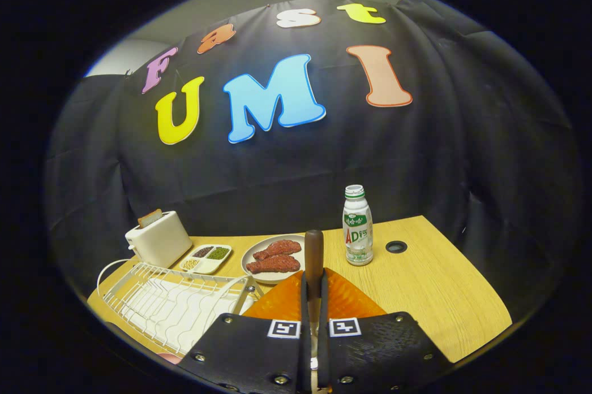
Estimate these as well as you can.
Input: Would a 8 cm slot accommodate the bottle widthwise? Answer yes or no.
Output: Yes.
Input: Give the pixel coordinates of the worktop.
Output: 445,292
